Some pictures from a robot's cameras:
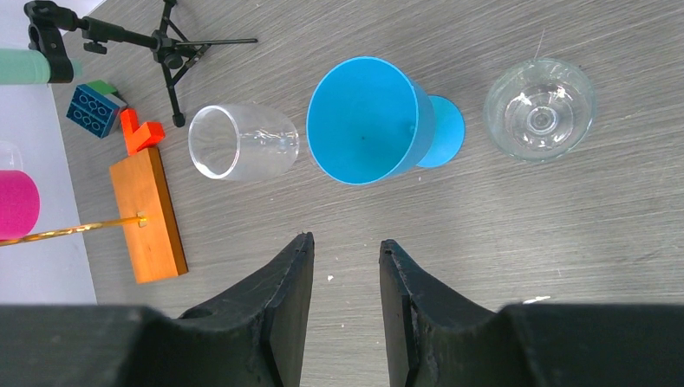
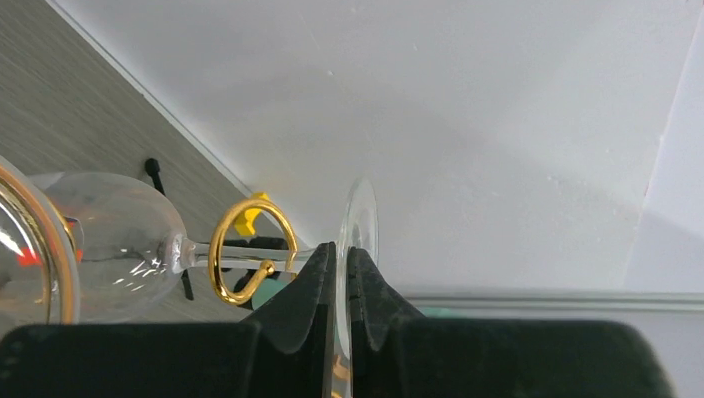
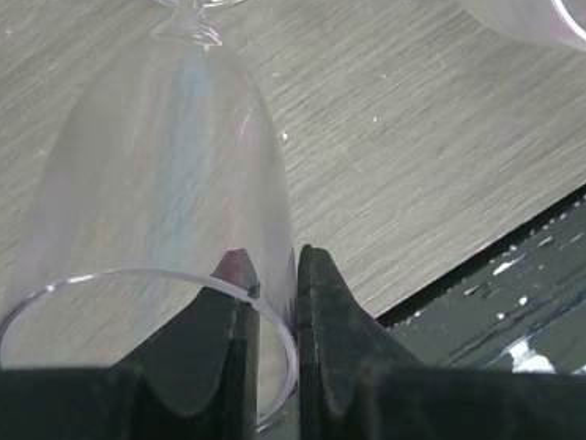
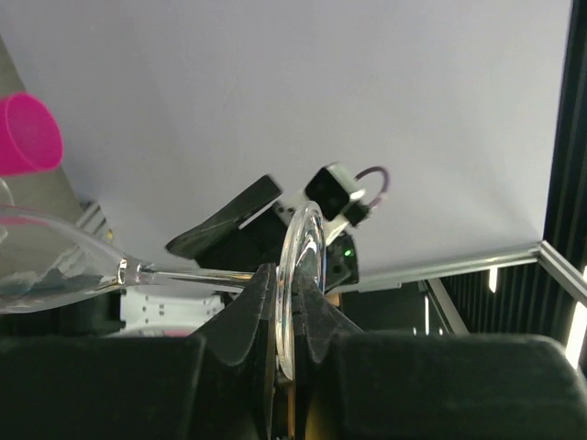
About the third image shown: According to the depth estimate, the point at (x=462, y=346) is four hundred thirty-three millimetres from the camera.
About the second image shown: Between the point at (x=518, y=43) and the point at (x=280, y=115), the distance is two hundred ninety-seven millimetres.
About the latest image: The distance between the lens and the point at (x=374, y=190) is eight hundred eight millimetres.
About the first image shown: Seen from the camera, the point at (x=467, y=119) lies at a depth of three hundred seventy-one millimetres.
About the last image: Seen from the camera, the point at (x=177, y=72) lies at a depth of six hundred eighty-eight millimetres.
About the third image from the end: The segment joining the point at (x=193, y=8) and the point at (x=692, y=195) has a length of six hundred seventy-two millimetres.
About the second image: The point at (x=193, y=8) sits four hundred forty-one millimetres from the camera.
